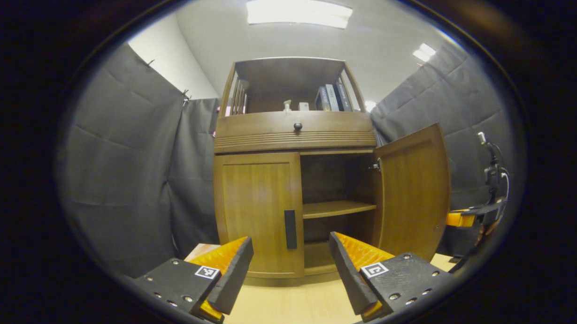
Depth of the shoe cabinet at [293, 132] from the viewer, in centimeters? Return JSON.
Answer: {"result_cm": 51.8}
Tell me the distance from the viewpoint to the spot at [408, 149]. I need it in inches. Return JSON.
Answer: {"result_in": 12.5}
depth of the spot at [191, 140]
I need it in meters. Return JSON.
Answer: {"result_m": 1.084}
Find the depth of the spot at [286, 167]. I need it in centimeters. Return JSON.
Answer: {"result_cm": 49.2}
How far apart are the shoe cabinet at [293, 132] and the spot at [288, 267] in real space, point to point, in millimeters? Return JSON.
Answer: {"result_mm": 551}
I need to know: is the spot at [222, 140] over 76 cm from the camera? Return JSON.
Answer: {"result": false}
